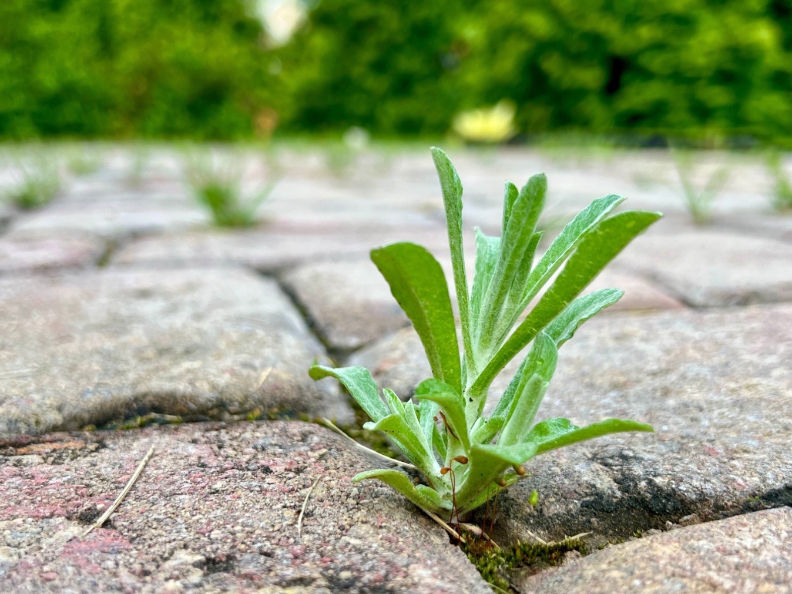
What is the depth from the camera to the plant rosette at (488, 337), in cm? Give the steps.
Opposite edges: (441, 149), (443, 524)
Real size across the line of sight ≈ 10.7 cm
Apparent size = √((443 - 441)² + (524 - 149)²) = 375 px
Focal length ≈ 1130 px
Distance = focal length × real size / apparent size = 1130 × 10.7 / 375 = 32.2 cm
